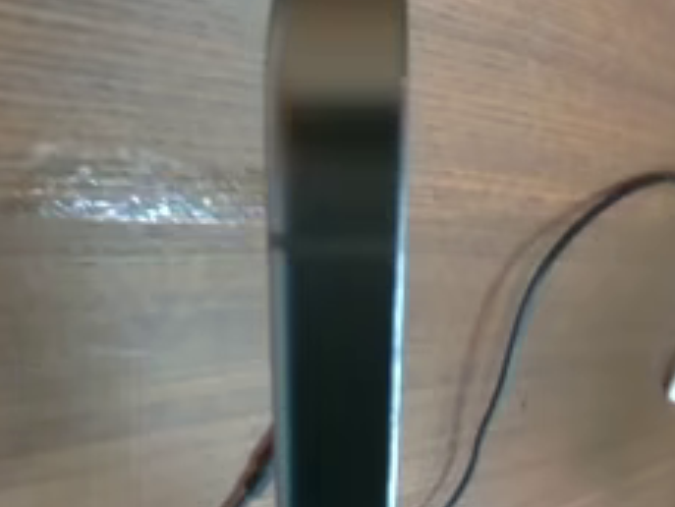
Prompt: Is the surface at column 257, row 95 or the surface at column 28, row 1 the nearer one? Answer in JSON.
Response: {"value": "surface at column 28, row 1"}

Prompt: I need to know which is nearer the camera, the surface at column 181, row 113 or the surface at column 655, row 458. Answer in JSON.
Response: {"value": "surface at column 181, row 113"}

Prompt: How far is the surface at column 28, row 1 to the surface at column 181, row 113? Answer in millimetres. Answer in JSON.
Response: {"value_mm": 45}

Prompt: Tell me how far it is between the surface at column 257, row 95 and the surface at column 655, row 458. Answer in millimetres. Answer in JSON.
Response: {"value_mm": 587}

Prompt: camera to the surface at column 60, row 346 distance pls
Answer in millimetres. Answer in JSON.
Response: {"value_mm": 228}

